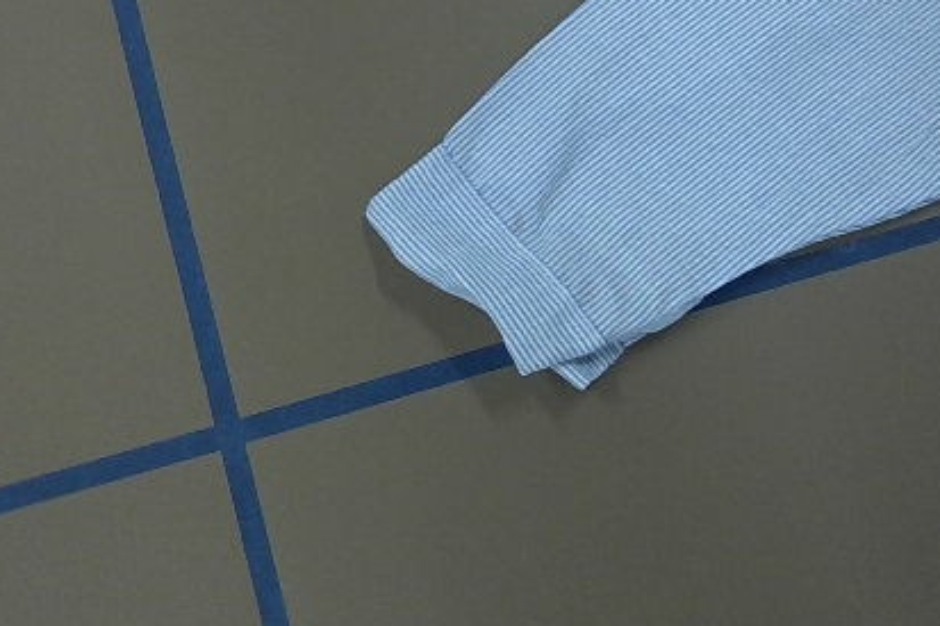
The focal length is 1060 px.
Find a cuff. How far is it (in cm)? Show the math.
Pixel: (433, 217)
Endpoints: (398, 178), (558, 362)
Size in pixels = √((558 − 398)² + (362 − 178)²) = 244 px
Actual size ≈ 9.9 cm
Distance = focal length × actual size ÷ size in pixels = 1060 × 9.9 ÷ 244 = 43.0 cm
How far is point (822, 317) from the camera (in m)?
0.44
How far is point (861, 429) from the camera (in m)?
0.44
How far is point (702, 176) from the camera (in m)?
0.45
